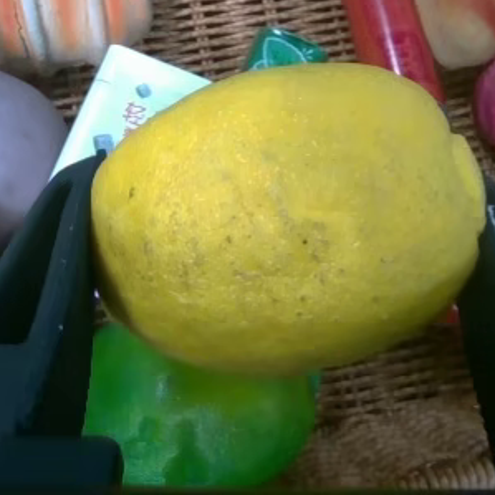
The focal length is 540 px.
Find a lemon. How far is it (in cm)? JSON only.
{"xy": [288, 197], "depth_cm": 8.2}
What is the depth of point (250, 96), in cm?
8.9
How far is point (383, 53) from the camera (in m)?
0.209
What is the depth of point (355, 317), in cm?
8.5
